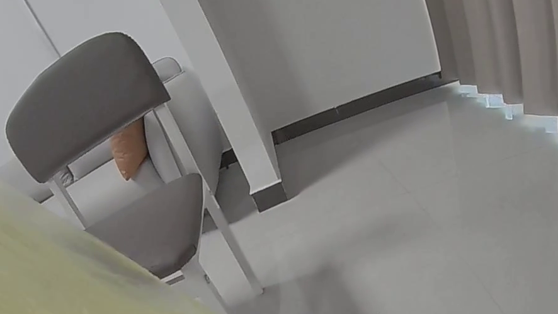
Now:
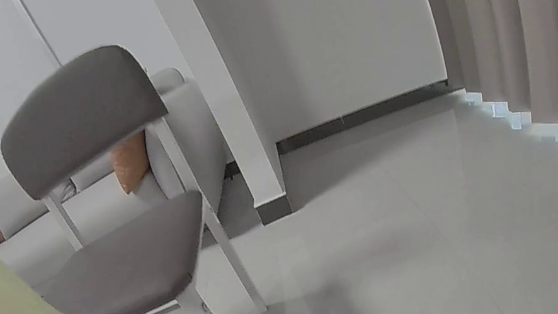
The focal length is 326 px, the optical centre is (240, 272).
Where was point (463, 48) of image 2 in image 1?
[458, 42]
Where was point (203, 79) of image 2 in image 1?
[202, 68]
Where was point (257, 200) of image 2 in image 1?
[253, 186]
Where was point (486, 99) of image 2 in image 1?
[481, 91]
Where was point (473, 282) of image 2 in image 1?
[462, 265]
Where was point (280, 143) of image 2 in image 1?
[276, 132]
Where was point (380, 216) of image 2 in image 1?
[373, 203]
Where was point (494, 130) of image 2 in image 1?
[487, 121]
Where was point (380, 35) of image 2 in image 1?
[376, 28]
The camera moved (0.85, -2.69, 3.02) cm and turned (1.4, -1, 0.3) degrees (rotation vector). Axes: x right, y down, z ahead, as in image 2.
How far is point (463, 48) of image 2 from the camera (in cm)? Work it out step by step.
Match in image 1: (458, 42)
Lens distortion: too large to triangulate
Depth ≈ 124.6 cm
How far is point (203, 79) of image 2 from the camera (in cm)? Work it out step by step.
Match in image 1: (202, 68)
Lens distortion: too large to triangulate
Depth ≈ 101.9 cm
